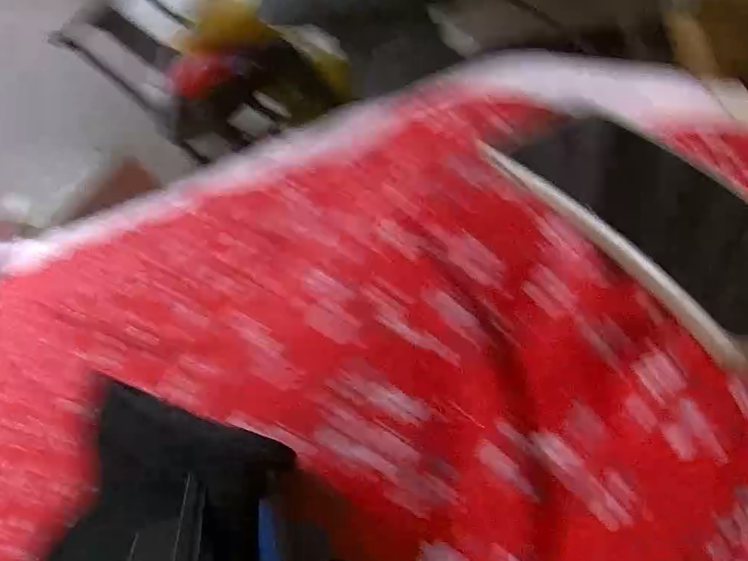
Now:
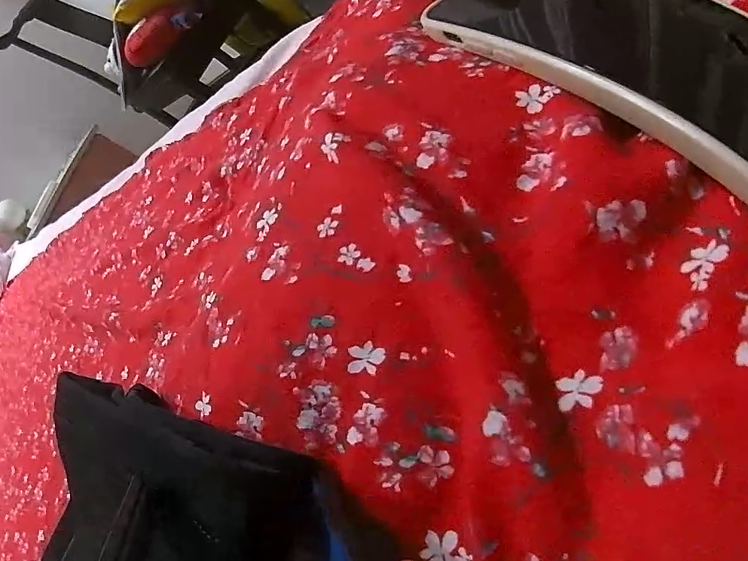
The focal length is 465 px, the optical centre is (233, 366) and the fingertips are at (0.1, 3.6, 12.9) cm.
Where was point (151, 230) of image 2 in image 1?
[190, 261]
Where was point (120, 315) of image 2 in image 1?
[139, 331]
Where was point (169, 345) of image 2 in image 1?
[195, 367]
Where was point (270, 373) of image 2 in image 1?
[305, 408]
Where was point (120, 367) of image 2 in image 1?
[138, 377]
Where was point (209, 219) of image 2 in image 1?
[256, 264]
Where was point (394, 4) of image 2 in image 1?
[459, 121]
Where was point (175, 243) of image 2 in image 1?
[216, 279]
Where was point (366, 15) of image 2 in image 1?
[432, 124]
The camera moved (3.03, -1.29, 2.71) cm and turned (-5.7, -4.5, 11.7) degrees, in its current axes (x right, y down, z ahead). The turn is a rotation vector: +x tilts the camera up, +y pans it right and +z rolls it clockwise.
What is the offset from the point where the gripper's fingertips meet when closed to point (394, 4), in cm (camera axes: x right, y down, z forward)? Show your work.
Match in image 1: (459, 121)
Lens distortion: large, but it has little effect on this depth
Corrected for the turn = (459, 121) rotated by (5.7, 4.5, -11.7) degrees = (457, -3)
Shift in x = 457 - 394 = 63 px
Pixels from centre = 457 - 233 = 224 px
Depth = (focal length * move right - pixels from centre * move ahead) / shift = (465 * 3.03 - 224 * 2.71) / 63 = (1408.95 - 607.04) / 63 = 801.91 / 63 = 12.7 cm
Right of the camera: about 6.1 cm
Down from the camera: about -13.6 cm
Offset = (right, down, depth) - fingertips = (6.1, -13.6, 12.7) - (0.1, 3.6, 12.9) = (6.0, -17.2, -0.2) cm
Between the fingers? no
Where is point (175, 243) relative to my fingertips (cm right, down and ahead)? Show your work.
Match in image 1: (216, 279)
Lens distortion: small
Corrected for the turn = (216, 279) rotated by (5.7, 4.5, -11.7) degrees = (230, 232)
Shift in x = 230 - 175 = 55 px
Pixels from centre = 230 - 233 = -3 px
Depth = (focal length * move right - pixels from centre * move ahead) / shift = (465 * 3.03 - (-3) * 2.71) / 55 = (1408.95 - (-8.13)) / 55 = 1417.08 / 55 = 25.8 cm
Right of the camera: about -3.3 cm
Down from the camera: about -7.0 cm
Offset = (right, down, depth) - fingertips = (-3.3, -7.0, 25.8) - (0.1, 3.6, 12.9) = (-3.4, -10.6, 12.9) cm
Between the fingers? no
